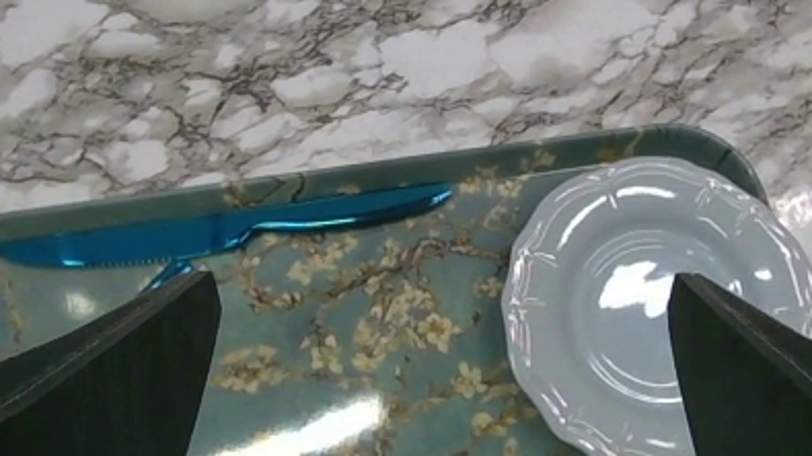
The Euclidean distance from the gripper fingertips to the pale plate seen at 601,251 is 9.4in.
